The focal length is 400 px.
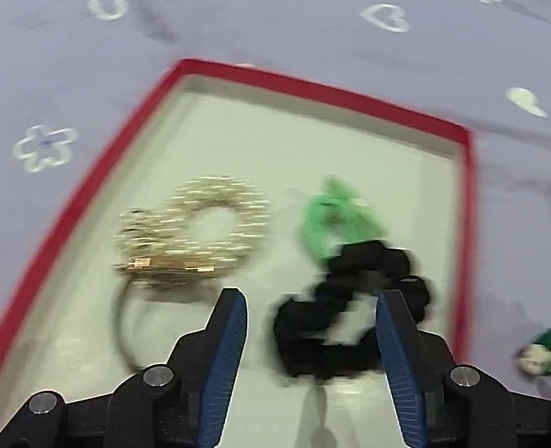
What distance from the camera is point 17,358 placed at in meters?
0.167

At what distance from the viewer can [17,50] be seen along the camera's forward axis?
26.4 cm

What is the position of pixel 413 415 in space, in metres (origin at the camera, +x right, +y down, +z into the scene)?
(0.028, 0.041, 0.074)

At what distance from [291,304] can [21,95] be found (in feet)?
0.816

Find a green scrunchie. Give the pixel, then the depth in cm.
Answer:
(336, 217), 22.1 cm

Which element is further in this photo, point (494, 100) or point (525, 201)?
point (494, 100)

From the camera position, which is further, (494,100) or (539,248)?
(494,100)

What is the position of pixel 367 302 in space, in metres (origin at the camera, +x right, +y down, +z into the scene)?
(0.044, 0.039, 0.189)

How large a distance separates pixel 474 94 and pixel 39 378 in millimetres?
348

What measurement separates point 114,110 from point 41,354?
0.538 feet

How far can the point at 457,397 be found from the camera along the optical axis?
7.0 centimetres

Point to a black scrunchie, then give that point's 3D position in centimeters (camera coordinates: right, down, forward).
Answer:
[355, 311], at (3.8, 4.2, 18.6)

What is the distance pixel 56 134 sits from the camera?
236 mm

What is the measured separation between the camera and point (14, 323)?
0.166 m

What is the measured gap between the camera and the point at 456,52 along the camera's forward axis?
29.4 cm

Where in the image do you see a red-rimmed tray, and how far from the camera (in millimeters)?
[330, 92], 255 millimeters

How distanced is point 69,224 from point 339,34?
0.785 ft

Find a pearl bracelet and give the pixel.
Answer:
(206, 214)

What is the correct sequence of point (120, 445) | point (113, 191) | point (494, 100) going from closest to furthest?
point (120, 445) < point (113, 191) < point (494, 100)

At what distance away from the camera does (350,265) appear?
0.187m

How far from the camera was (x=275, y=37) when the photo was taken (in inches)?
11.30
